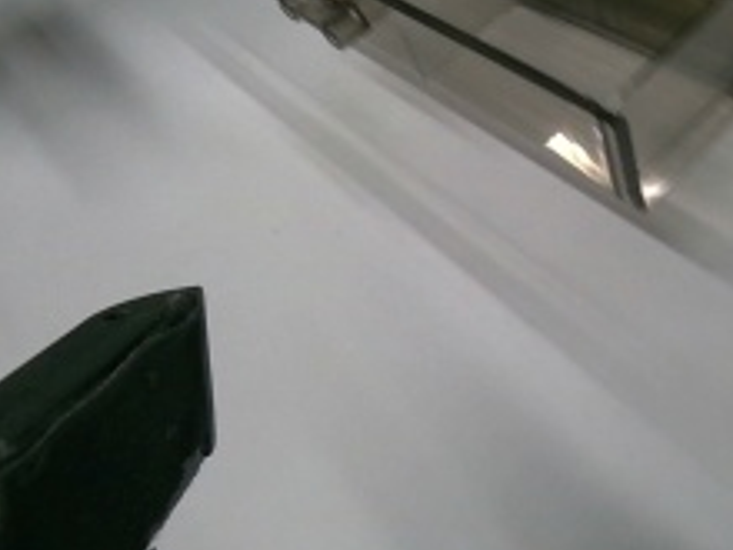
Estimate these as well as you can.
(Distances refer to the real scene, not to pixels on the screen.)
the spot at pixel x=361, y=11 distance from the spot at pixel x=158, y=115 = 129 mm
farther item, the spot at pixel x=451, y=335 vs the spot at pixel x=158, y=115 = the spot at pixel x=158, y=115
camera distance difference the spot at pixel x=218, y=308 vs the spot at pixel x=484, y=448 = 59 mm
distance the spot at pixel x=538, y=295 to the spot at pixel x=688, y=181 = 54 mm
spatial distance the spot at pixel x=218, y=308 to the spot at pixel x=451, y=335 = 78 mm
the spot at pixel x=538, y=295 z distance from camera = 189 mm
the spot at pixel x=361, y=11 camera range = 204 mm
